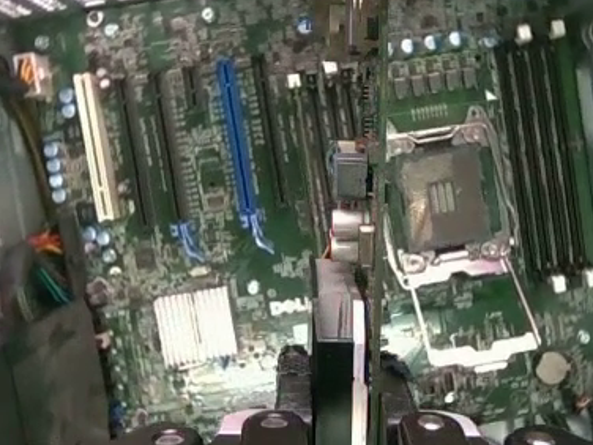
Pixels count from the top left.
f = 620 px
Looking through the camera, the spot at <220, 93> is about 36.5 centimetres away.
The spot at <462, 168> is at a depth of 36.9 centimetres.
The spot at <494, 295> sits 37.9 centimetres from the camera.
The spot at <128, 5> has a depth from the camera of 36.2 centimetres.
The distance between the camera and the spot at <477, 142> comes out to 36.7 centimetres.
